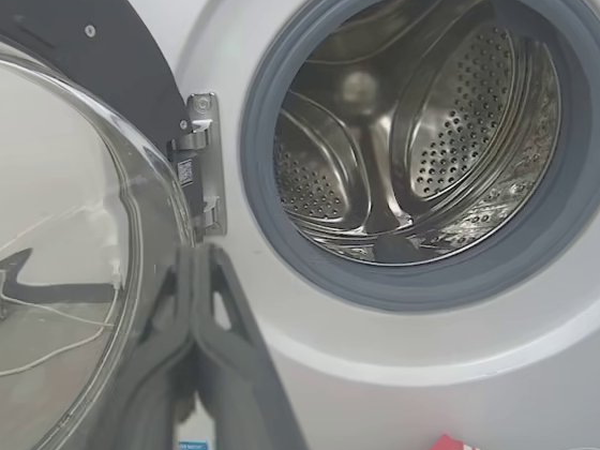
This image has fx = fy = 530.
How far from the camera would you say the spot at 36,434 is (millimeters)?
331 millimeters
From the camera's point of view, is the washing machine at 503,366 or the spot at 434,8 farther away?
the spot at 434,8
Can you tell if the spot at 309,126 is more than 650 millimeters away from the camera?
yep
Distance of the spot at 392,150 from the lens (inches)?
35.2 inches
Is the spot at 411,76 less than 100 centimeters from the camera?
yep
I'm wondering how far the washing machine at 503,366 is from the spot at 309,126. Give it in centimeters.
45.9 centimeters
